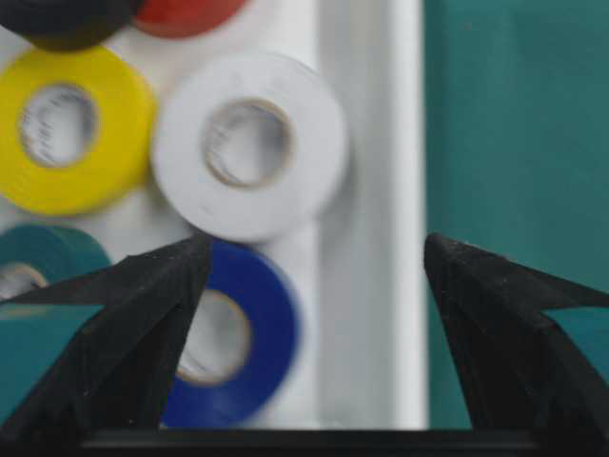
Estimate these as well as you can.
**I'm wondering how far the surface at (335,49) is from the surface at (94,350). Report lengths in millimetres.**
They're about 193 mm apart.

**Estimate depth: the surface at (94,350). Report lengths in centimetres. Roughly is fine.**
The surface at (94,350) sits about 10 cm away.

